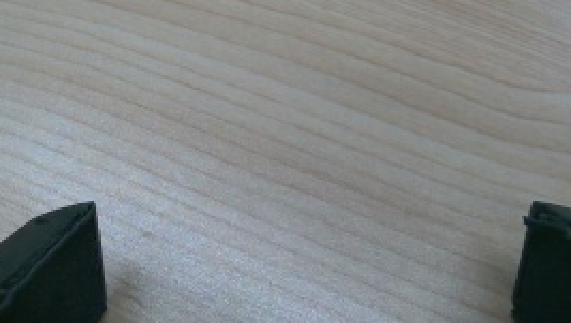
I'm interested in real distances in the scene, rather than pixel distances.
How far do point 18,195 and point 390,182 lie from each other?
0.088m

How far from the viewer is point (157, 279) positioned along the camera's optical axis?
98 mm

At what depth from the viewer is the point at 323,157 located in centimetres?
11.6

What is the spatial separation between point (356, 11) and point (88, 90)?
3.16 inches

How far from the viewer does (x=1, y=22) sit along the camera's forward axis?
0.448 ft

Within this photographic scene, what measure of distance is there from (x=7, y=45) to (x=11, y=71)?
1.0 centimetres

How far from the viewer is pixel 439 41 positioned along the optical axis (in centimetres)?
13.7

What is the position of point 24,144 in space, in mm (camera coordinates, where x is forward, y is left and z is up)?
(115, 66, 4)

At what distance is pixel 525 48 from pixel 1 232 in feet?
0.477

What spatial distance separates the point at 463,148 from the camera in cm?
11.8

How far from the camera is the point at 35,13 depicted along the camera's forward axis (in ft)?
0.456

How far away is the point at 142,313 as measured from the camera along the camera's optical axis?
0.309ft

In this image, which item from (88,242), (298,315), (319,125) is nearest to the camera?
(88,242)

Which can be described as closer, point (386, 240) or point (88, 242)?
point (88, 242)

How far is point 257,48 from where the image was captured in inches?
5.27

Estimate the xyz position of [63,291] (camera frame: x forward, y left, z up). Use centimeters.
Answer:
(6.5, 3.2, -1.9)

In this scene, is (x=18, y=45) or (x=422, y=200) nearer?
(x=422, y=200)

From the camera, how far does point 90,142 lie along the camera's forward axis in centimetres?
11.6

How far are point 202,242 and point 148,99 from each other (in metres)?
0.044

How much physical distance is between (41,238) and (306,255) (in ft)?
0.182

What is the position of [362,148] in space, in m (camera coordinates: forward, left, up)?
(0.117, -0.019, 0.003)

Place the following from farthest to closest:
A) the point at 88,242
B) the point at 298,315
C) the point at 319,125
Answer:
the point at 319,125, the point at 298,315, the point at 88,242

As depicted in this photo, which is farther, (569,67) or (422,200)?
(569,67)
